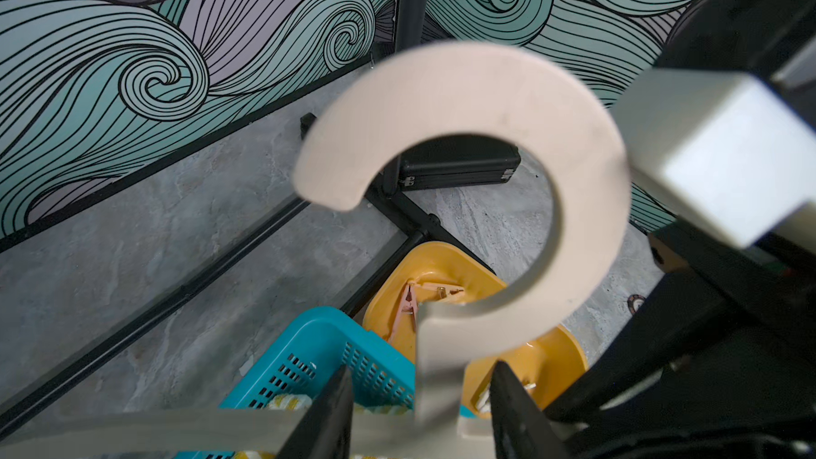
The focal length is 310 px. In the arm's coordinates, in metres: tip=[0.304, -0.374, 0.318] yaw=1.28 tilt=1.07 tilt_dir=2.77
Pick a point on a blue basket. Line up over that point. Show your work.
Blue basket: at (323, 341)
Spot straight below the gripper: (422, 371)
Error right in the image ≈ -0.068 m
Error up in the image ≈ 0.051 m
Image right, in the arm's axes = (cos(yaw), sin(yaw)) = (cos(1.28), sin(1.28)) = (0.287, 0.958)
Image up, in the arm's axes = (-sin(yaw), cos(yaw)) = (-0.958, 0.287)
Move = error right * image right + error up * image up = -0.068 * (0.287, 0.958) + 0.051 * (-0.958, 0.287) = (-0.068, -0.051) m
Target = tip + move = (0.304, -0.374) + (-0.068, -0.051) = (0.236, -0.425) m
Length of the move = sqrt((-0.068)^2 + (-0.051)^2) = 0.085 m
Already lined up (within 0.02 m)? 0.085 >= 0.02, so no
